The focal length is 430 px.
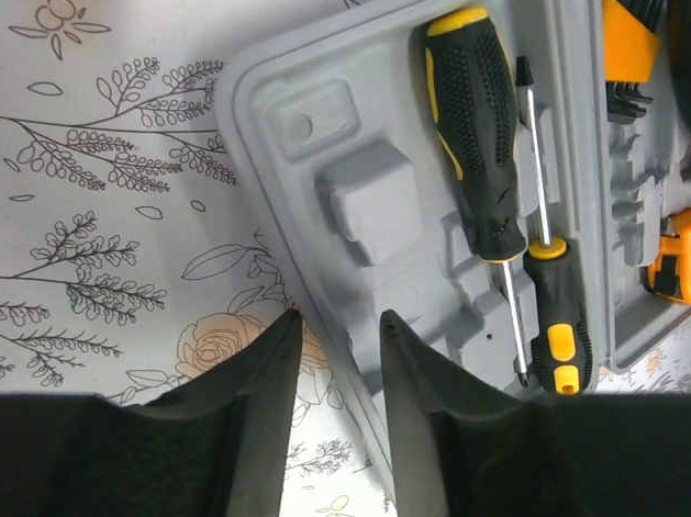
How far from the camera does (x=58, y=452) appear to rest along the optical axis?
0.031 m

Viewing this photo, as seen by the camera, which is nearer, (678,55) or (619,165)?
(678,55)

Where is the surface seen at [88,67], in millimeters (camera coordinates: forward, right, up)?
(104, -63, 47)

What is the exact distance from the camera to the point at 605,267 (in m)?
0.185

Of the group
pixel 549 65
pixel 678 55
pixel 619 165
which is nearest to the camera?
pixel 549 65

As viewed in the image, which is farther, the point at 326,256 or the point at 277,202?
the point at 326,256

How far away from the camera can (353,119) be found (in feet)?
0.452

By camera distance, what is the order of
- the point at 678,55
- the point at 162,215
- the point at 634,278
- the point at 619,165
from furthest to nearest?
1. the point at 634,278
2. the point at 619,165
3. the point at 678,55
4. the point at 162,215

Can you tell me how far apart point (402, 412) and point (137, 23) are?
0.113 metres

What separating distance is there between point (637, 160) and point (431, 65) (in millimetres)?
124

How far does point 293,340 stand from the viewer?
13.3 cm

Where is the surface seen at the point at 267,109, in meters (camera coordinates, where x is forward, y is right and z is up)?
(0.124, -0.023, 0.043)

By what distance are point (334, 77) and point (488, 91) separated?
4.7 centimetres

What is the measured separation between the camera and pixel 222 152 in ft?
0.404

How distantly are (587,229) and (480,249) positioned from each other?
0.050 meters

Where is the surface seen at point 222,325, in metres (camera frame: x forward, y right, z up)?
(0.138, -0.040, -0.022)

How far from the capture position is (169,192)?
4.73 inches

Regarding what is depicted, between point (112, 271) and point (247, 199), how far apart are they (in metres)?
0.043

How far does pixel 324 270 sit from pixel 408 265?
34 mm

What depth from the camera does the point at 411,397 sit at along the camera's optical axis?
0.084 meters

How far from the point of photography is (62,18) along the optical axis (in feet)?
0.325

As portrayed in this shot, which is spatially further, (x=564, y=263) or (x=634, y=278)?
(x=634, y=278)

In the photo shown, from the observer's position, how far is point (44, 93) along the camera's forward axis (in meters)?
0.101
